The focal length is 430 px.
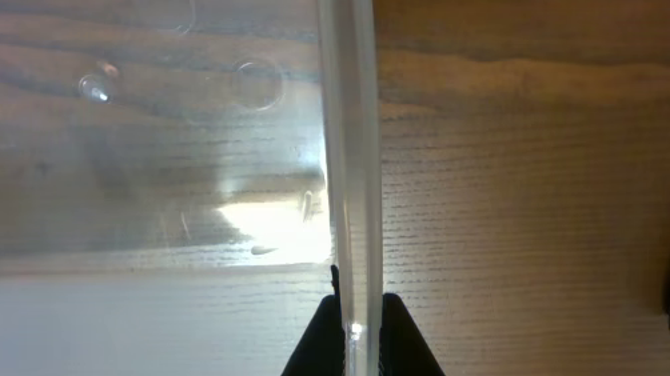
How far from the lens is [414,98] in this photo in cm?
16.9

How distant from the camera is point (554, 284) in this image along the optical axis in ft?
0.675

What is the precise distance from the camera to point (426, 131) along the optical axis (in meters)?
0.175

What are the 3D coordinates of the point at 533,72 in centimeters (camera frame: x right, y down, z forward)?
(7.8, -4.5, 16.4)

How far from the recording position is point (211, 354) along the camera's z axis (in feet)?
0.747

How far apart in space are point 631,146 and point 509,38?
73 millimetres

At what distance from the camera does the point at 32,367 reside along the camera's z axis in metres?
0.234

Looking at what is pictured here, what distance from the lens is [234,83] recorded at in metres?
0.168

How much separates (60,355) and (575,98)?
273mm

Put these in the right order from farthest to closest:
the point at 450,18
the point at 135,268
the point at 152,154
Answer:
the point at 135,268 > the point at 152,154 > the point at 450,18

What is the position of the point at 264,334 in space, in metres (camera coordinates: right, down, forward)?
(-0.035, 0.073, 0.222)

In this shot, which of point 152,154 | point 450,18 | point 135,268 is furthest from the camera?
point 135,268

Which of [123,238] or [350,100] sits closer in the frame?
[350,100]

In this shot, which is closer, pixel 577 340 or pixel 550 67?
pixel 550 67

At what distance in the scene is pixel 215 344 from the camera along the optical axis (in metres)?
0.225

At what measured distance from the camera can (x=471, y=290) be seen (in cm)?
20.8

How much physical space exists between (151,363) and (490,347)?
0.577 ft

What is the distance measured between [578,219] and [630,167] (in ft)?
0.102

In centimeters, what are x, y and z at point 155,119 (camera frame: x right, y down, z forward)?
(-7.1, -2.8, 17.5)

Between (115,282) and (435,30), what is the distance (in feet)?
0.597

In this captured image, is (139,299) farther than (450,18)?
Yes

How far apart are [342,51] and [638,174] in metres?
0.138

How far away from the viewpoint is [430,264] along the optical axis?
202mm
